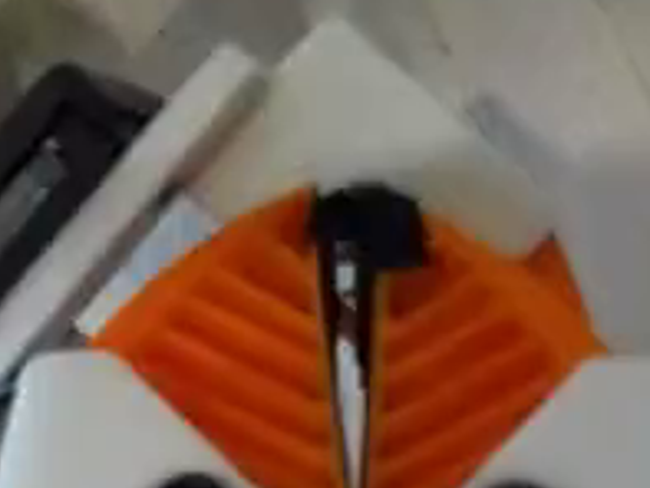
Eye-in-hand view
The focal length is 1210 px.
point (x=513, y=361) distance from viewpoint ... 16.4 centimeters
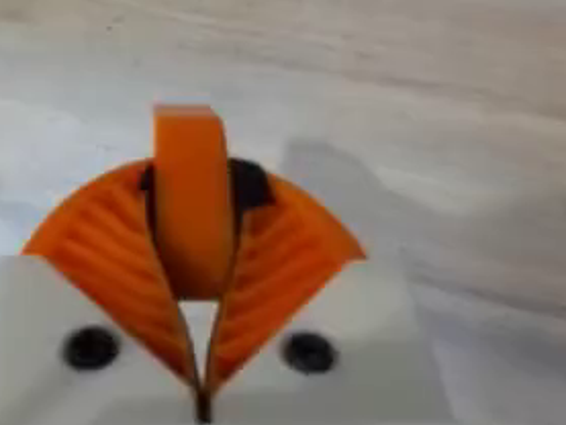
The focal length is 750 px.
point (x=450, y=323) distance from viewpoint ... 36.7 centimeters
